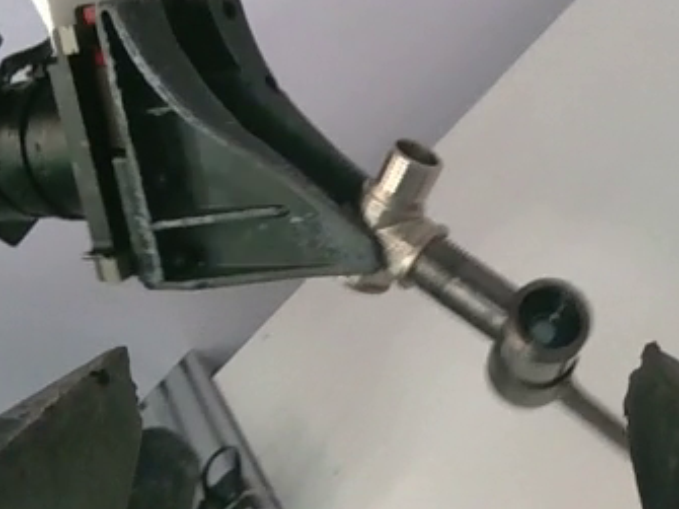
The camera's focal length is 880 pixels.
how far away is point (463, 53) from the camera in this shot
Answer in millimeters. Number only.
883
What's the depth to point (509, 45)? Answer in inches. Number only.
35.3
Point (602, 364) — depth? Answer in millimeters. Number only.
530
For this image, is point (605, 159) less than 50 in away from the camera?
Yes.
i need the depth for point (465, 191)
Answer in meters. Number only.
0.751
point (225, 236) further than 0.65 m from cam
No.
